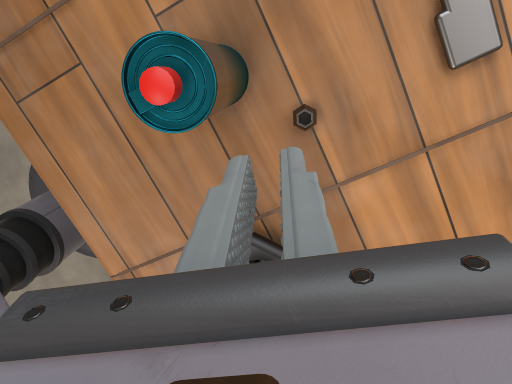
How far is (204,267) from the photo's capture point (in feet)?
0.317

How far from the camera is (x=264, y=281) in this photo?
0.071 m

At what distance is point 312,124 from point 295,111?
0.067 feet

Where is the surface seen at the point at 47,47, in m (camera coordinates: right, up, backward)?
(-0.207, 0.143, -0.340)

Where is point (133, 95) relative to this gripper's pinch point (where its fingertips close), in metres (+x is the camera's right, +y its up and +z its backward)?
(-0.081, 0.048, -0.022)

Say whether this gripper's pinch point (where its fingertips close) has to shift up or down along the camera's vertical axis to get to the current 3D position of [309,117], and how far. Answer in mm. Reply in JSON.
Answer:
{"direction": "up", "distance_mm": 62}

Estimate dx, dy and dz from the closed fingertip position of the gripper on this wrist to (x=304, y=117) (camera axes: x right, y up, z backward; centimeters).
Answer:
(4.1, 6.2, -15.0)

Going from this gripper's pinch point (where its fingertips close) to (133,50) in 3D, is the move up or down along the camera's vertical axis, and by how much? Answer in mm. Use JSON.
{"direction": "up", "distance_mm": 71}

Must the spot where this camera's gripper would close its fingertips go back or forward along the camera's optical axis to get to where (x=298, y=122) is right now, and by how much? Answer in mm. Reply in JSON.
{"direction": "forward", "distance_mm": 142}

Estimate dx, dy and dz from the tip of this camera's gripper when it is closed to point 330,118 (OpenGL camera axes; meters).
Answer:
(0.066, 0.061, -0.147)

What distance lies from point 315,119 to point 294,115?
20 mm

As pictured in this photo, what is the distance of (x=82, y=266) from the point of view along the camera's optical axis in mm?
1432

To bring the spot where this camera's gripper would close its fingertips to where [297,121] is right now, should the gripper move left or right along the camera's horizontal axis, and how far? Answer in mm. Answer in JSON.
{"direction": "right", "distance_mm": 33}

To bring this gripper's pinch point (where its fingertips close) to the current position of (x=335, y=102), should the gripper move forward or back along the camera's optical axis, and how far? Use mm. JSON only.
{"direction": "forward", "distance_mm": 142}

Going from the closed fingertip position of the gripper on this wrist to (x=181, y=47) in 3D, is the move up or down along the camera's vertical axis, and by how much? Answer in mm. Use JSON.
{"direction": "up", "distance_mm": 72}

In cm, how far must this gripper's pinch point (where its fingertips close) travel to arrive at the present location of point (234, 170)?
2.8

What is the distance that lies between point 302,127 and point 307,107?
0.019m

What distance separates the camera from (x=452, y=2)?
0.918ft

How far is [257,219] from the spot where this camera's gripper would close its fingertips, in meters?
0.196

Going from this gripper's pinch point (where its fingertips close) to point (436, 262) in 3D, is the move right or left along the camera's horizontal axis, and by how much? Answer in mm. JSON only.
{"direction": "right", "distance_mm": 28}
